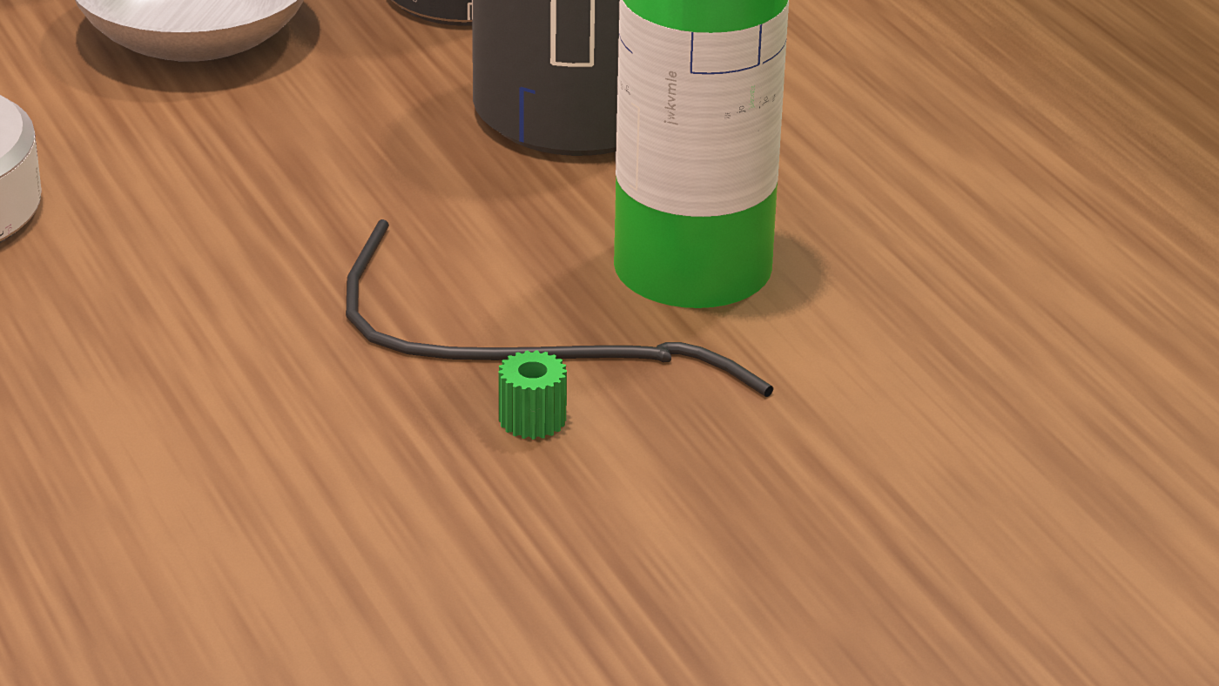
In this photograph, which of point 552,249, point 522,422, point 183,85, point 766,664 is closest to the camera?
point 766,664

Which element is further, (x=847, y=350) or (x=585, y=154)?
(x=585, y=154)

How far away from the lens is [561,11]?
1090mm

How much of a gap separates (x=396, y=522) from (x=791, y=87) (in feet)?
1.086

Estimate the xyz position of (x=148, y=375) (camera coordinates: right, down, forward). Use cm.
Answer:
(-16.4, 1.2, 100.3)

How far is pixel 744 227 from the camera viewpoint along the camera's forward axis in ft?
3.381

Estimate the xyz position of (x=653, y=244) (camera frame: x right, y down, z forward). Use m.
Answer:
(0.016, -0.036, 1.034)

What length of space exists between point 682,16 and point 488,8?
0.152 m

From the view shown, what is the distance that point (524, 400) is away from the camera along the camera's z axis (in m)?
0.967

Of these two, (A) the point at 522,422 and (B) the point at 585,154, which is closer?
(A) the point at 522,422

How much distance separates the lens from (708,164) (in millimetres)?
1009

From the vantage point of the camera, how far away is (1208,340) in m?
1.033

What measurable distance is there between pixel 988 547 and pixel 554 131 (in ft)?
0.929

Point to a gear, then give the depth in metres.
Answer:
[532, 394], 0.965 metres

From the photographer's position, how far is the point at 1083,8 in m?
1.245

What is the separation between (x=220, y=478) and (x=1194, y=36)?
0.503 meters

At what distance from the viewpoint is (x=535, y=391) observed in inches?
37.99

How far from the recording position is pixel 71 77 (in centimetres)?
117.7
